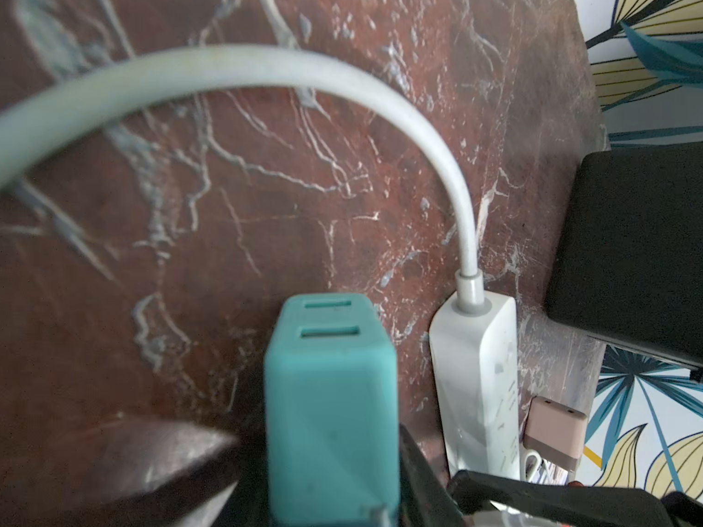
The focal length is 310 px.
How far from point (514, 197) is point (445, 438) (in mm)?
141

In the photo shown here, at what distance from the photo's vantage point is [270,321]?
89 millimetres

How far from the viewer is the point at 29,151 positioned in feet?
0.159

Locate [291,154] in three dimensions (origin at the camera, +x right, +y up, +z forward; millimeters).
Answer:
(-17, 28, 85)

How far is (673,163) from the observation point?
0.237 meters

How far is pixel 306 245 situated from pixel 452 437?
0.464 feet

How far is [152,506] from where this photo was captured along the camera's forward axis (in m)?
0.073

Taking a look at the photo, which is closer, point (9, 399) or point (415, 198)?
point (9, 399)

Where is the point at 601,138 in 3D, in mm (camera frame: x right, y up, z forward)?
(254, 120, 329)

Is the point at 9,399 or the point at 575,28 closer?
the point at 9,399

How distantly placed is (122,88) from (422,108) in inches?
3.93

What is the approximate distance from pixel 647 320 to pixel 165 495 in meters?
0.297

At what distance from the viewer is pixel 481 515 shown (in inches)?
5.66

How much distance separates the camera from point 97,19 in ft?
0.173

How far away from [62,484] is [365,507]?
62mm

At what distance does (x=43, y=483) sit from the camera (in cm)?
5.8

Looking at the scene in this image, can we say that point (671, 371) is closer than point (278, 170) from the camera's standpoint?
No

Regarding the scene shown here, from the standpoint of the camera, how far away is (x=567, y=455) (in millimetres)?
277

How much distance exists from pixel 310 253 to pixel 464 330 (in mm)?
83

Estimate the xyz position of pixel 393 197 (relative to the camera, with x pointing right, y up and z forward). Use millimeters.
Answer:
(15, 23, 118)

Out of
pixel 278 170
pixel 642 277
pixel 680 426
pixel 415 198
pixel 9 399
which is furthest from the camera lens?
pixel 680 426

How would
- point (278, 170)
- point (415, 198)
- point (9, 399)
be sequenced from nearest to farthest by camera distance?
1. point (9, 399)
2. point (278, 170)
3. point (415, 198)

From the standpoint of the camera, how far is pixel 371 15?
0.097m
